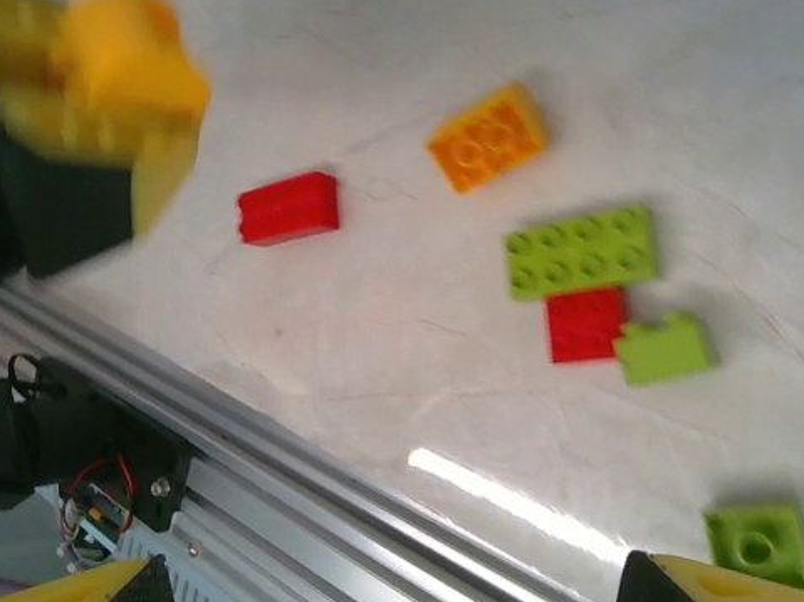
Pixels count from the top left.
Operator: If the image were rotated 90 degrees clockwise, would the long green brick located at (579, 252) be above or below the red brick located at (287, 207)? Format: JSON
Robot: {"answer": "below"}
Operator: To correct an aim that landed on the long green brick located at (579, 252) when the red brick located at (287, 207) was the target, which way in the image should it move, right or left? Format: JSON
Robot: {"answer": "left"}
